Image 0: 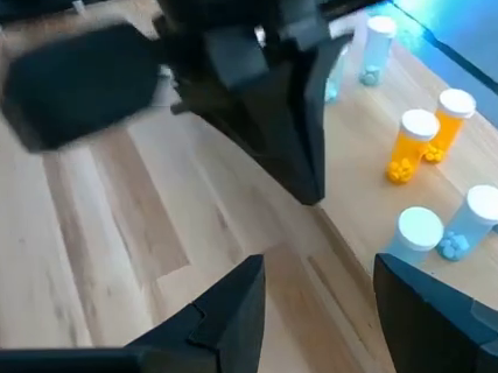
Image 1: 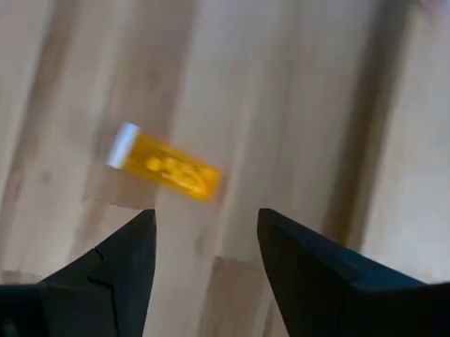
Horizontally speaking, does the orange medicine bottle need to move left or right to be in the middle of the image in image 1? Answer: right
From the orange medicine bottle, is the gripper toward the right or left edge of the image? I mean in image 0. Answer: left
